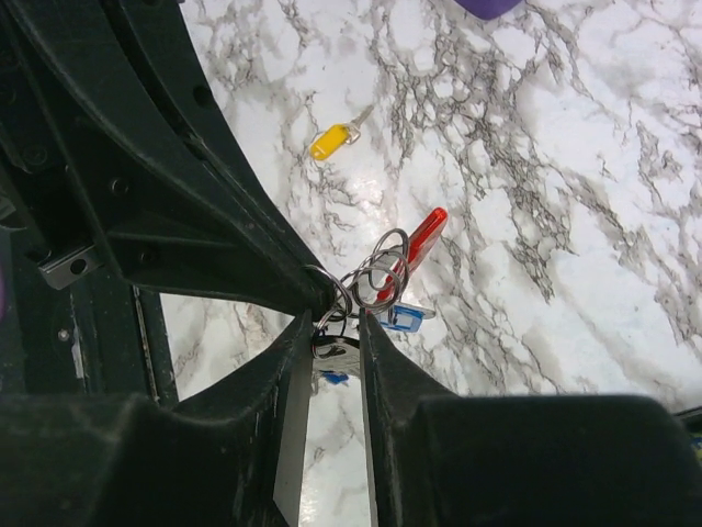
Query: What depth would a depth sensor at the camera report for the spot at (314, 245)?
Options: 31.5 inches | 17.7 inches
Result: 17.7 inches
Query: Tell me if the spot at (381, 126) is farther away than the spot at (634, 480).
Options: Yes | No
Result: Yes
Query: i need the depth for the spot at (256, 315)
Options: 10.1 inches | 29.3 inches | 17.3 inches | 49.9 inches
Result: 17.3 inches
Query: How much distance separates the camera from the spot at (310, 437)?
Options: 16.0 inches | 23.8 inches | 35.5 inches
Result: 16.0 inches
